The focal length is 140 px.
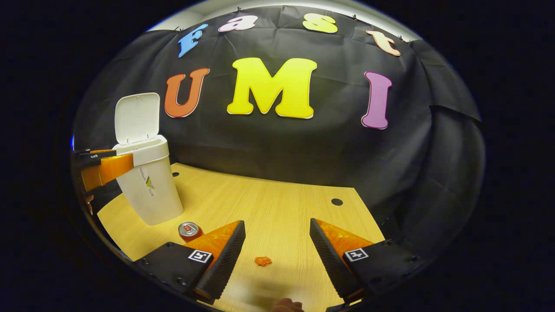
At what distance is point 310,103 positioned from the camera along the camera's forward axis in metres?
0.479

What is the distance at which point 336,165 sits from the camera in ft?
1.923

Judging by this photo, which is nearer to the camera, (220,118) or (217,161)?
(220,118)

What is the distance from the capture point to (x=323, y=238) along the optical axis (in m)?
0.098

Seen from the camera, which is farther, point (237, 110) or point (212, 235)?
point (237, 110)

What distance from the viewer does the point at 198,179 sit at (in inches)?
22.88

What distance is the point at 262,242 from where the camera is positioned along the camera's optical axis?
31.2 cm

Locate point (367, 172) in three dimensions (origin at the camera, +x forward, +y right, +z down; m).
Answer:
(0.576, 0.435, 0.069)

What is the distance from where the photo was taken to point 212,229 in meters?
0.325

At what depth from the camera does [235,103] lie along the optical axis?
512mm

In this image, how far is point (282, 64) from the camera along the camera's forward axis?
431 millimetres

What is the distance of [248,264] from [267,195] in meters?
0.326

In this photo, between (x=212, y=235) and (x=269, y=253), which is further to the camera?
(x=269, y=253)

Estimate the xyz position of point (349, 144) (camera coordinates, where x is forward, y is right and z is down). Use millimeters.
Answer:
(530, 298, -75)

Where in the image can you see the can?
[189, 231]

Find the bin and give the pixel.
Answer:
(149, 186)

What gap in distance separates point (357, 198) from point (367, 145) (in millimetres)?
278

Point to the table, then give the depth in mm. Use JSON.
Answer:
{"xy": [277, 203], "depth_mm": 493}

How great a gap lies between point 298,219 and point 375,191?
1.659 feet

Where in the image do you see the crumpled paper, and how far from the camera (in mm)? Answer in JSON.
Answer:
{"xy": [262, 261], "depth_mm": 248}

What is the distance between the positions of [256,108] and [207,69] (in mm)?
377
